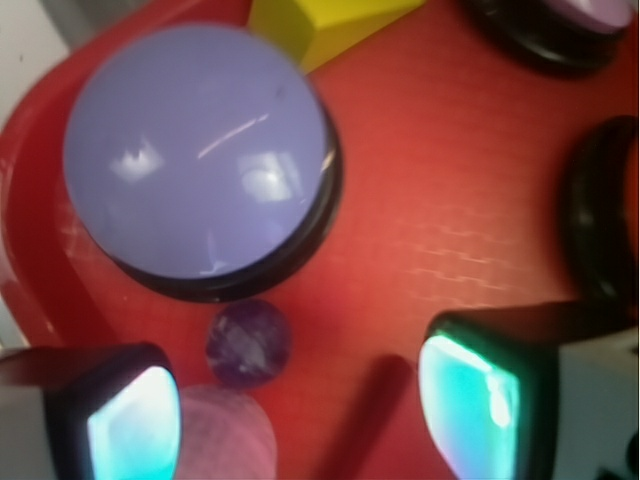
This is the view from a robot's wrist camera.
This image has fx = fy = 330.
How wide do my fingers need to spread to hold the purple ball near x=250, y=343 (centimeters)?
2.3 cm
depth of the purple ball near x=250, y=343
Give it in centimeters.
8.7 cm
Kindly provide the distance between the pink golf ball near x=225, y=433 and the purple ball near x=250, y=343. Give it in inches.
0.9 in
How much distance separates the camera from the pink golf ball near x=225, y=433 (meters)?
0.082 m
